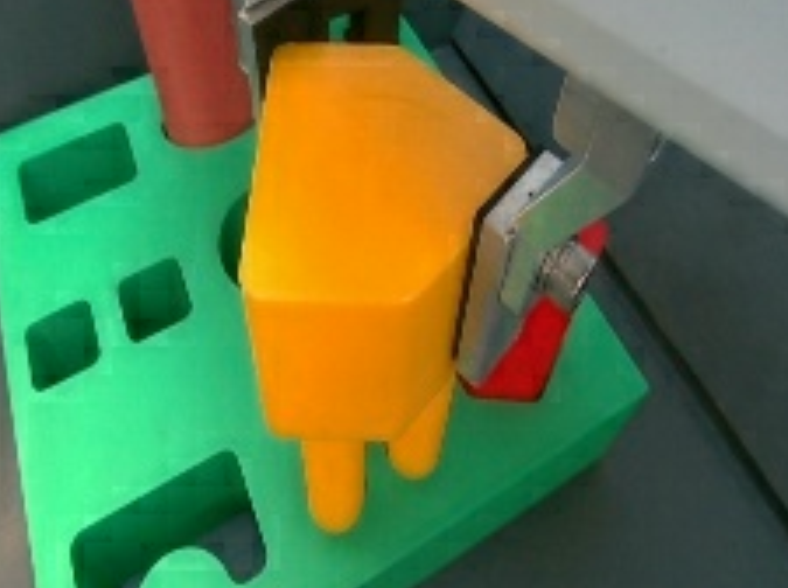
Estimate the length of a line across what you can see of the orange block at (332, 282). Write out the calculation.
Actual size ≈ 4.8 cm
Edges: (242, 266), (456, 305)
Apparent size = √((456 - 242)² + (305 - 266)²) = 218 px
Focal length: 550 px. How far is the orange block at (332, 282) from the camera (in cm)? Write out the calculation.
Distance from the camera = focal length · actual size / apparent size = 550 · 4.8 / 218 = 12.1 cm
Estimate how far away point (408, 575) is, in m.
0.21
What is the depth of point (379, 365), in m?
0.12
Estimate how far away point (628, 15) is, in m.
0.07
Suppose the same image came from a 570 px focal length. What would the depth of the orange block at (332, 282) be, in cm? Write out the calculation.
Distance from the camera = focal length · actual size / apparent size = 570 · 4.8 / 218 = 12.6 cm
